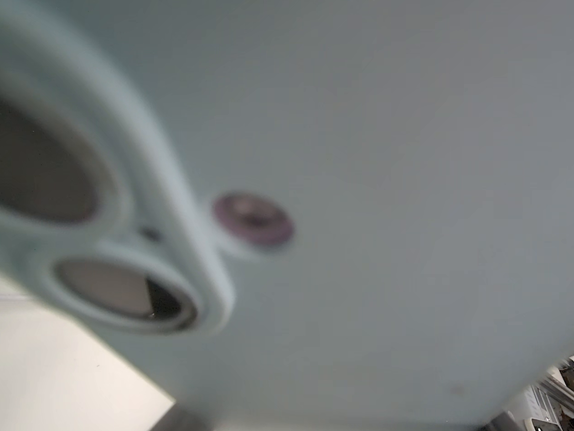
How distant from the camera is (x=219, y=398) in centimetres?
7.6

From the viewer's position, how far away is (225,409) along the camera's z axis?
3.14 inches

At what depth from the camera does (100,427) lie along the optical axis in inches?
9.10

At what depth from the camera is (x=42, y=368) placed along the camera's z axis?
0.234 meters

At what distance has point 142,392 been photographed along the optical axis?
0.832ft

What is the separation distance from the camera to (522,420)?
0.512m

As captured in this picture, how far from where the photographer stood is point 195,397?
7.7 centimetres

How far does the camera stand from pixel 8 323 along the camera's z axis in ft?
0.784
